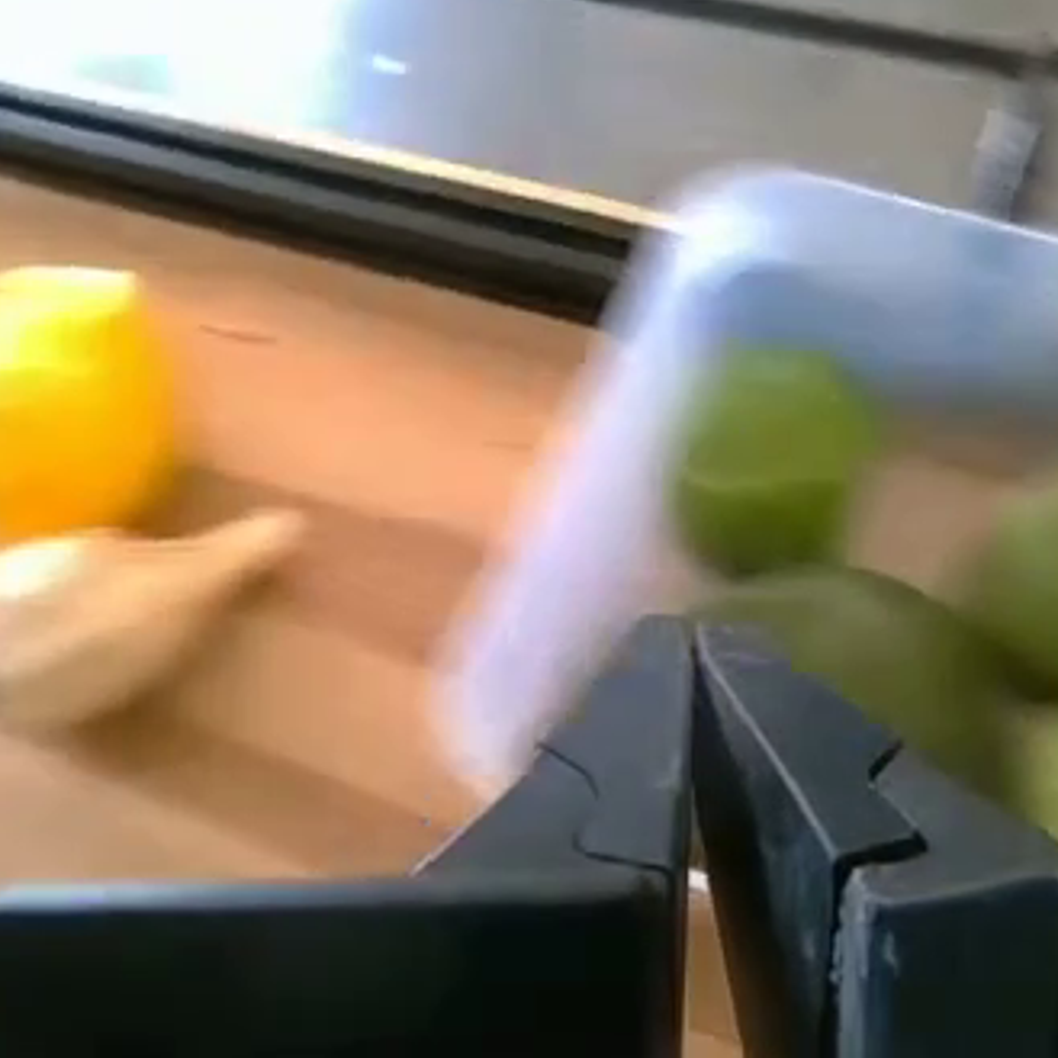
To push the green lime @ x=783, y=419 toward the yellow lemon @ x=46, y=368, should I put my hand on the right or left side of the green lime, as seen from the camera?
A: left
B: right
B: right
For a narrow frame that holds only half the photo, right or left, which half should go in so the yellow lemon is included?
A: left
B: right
A: left
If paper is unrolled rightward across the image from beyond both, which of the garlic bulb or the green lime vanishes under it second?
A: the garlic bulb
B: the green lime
B: the green lime
